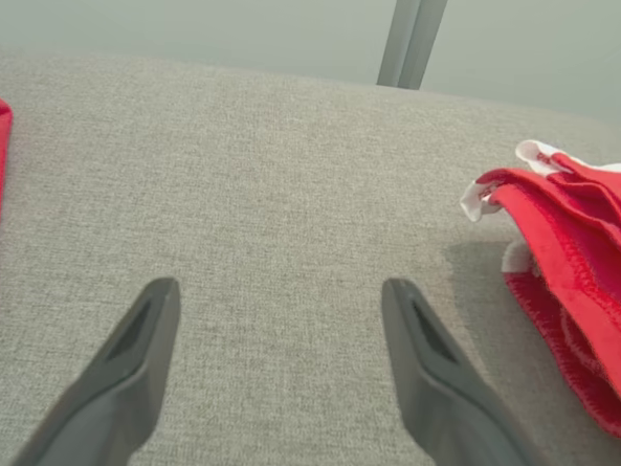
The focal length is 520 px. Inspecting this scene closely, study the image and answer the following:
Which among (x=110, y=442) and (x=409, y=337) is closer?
(x=110, y=442)

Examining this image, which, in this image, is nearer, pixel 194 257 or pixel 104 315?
pixel 104 315

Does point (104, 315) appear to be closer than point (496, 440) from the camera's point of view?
No

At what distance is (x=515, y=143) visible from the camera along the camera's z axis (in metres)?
0.36

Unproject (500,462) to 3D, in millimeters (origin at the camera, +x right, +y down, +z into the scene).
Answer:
(25, 30, 68)

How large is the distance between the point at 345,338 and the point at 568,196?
0.316 ft

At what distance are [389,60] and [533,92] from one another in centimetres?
22.8

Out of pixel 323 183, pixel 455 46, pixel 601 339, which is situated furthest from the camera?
pixel 455 46

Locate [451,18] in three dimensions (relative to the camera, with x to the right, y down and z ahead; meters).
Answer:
(0.190, -0.290, 0.727)

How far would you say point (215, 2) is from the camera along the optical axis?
67.4 cm

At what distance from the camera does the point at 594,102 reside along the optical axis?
811 mm

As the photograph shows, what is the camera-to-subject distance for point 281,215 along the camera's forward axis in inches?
9.89

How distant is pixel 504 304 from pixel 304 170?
124 mm

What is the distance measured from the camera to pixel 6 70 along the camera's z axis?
0.34m

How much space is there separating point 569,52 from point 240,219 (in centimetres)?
69.9

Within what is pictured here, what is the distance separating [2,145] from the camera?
0.25 metres

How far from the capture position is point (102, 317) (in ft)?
0.61

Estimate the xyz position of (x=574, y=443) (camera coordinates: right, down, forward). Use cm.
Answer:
(9.3, 7.4, 18.2)

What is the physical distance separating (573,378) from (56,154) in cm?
26.2

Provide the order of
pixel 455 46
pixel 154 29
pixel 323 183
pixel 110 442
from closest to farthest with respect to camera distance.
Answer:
pixel 110 442 < pixel 323 183 < pixel 154 29 < pixel 455 46

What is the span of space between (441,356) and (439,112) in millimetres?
333

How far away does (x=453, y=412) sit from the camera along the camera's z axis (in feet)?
0.25

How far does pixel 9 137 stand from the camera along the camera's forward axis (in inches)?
10.71
